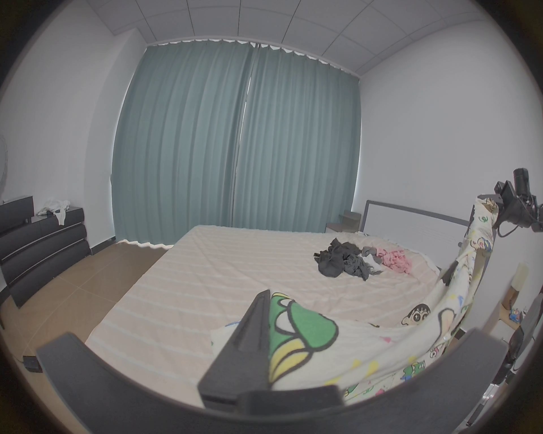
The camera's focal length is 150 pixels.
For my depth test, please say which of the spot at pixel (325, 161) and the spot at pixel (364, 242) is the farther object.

the spot at pixel (325, 161)

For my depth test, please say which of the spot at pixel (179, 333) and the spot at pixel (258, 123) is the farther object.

the spot at pixel (258, 123)

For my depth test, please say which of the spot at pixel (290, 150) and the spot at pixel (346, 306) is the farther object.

the spot at pixel (290, 150)

